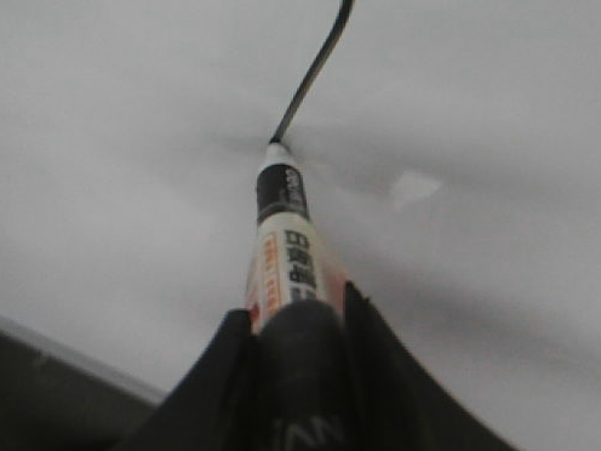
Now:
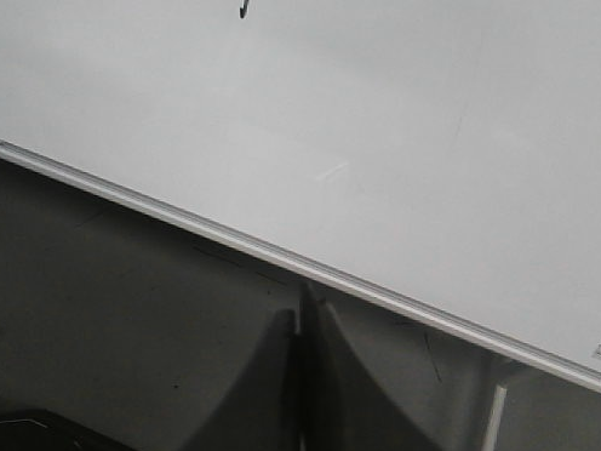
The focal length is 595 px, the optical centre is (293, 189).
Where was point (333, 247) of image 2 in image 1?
out of view
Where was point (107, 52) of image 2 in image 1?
[61, 256]
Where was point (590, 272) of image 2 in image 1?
out of view
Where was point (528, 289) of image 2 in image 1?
out of view
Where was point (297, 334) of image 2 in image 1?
on the gripper
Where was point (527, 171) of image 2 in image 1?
out of view
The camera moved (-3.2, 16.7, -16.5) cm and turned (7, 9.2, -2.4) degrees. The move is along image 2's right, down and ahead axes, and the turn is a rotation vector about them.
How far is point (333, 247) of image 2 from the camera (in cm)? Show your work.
Match in image 1: out of view, so can't triangulate
Depth by eye ≈ 46.7 cm
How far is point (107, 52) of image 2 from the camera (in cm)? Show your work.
Match in image 1: (61, 256)
Lens distortion: small
With the camera's turn undone = (61, 256) rotated by (-7, -9.2, 2.4) degrees = (-69, 327)
Disparity in y = 327 − 52 = 275 px
Pixels from centre = 327 − 189 = 138 px
Depth = (focal length × move down − pixels from centre × move ahead) / disparity = (595 × 16.7 − 138 × (-16.5)) / 275 = (9936.5 − (-2277)) / 275 = 12213.5 / 275 = 44.4 cm
